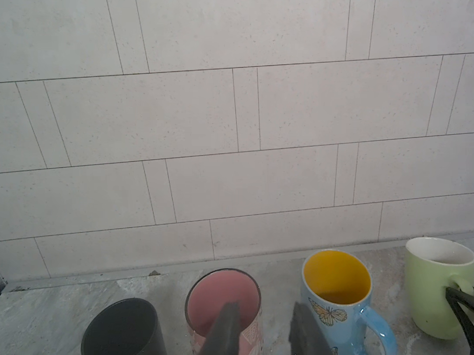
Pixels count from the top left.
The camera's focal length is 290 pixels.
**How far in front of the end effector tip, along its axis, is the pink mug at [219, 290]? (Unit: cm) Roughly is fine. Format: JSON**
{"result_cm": 20}

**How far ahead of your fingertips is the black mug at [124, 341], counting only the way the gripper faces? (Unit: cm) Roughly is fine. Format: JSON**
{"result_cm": 17}

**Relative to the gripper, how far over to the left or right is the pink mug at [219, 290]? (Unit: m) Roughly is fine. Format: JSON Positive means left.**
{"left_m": 0.05}

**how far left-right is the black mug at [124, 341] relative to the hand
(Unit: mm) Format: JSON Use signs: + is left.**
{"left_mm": 171}

